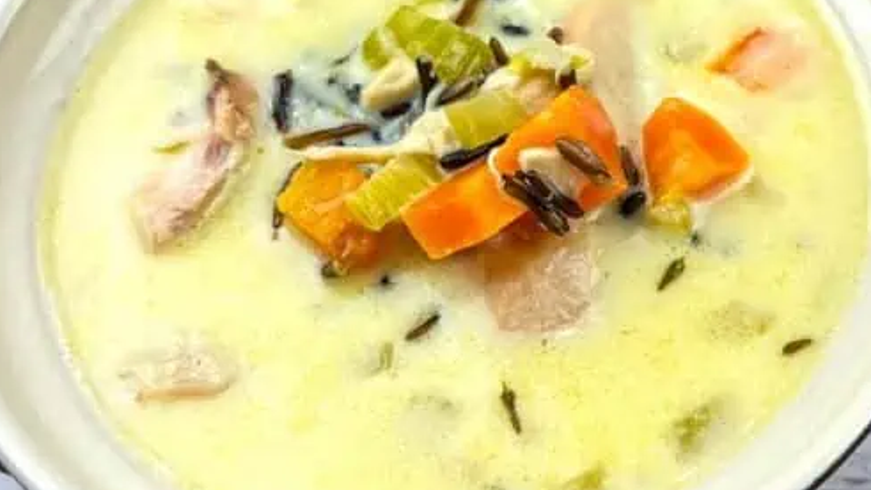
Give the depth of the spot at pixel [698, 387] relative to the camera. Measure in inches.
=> 13.4 inches
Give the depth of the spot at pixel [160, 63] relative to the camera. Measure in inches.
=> 14.6 inches
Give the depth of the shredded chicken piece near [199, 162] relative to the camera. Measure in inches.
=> 14.1 inches
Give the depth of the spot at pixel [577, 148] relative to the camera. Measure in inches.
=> 13.6 inches
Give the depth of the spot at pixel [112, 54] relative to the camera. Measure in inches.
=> 14.6 inches
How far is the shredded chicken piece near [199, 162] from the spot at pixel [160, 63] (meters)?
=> 0.019 meters
